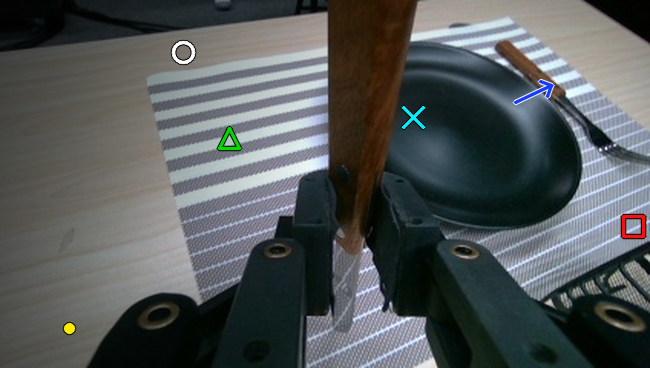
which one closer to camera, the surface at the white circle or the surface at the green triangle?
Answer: Closer: the surface at the green triangle
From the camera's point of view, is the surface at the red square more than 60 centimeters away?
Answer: no
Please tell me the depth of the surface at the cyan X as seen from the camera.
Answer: Somewhere near 30.1 centimeters.
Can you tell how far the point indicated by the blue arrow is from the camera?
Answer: Estimated at 34.8 centimeters.
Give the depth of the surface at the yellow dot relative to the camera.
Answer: The camera is 18.6 centimeters from the surface at the yellow dot.
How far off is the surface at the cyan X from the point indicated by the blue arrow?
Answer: approx 17.2 centimeters
